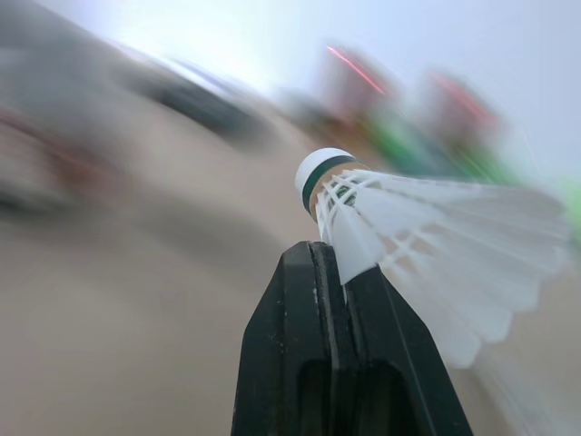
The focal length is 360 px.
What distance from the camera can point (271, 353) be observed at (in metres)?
0.059

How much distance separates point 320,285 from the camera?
6.9 centimetres

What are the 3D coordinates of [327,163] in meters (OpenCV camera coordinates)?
(0.011, -0.018, 0.122)

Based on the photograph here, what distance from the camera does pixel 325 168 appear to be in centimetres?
12.0

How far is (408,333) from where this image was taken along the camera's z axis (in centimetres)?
6.1

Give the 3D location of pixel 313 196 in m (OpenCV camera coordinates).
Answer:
(0.006, -0.007, 0.113)

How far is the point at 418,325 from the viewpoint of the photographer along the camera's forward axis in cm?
6.3

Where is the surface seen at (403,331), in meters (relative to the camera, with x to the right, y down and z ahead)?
(0.019, 0.020, 0.061)

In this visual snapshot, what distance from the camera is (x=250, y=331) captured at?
0.062 metres

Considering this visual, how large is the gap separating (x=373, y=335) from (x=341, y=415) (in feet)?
0.048

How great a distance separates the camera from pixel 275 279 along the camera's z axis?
0.072m

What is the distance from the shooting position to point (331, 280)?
2.78 inches

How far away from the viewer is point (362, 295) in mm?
66
